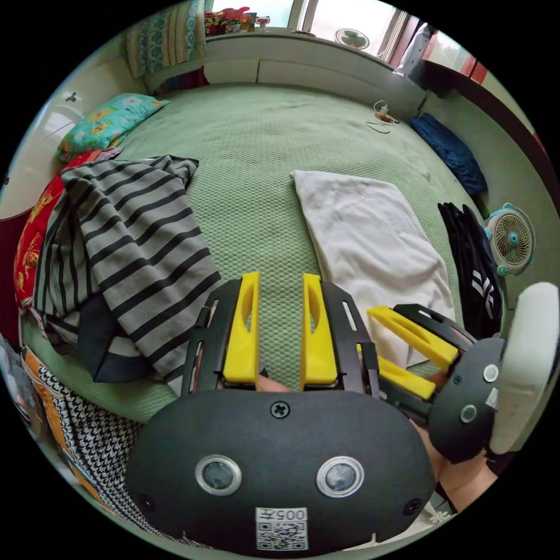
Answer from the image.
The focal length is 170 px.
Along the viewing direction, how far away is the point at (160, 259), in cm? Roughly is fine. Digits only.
19
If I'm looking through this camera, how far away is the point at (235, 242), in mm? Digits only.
247
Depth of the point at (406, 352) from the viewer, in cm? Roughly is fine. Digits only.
21
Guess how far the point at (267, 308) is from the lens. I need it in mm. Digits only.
229
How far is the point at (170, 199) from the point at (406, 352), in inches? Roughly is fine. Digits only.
18
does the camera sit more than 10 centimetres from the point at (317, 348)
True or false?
false
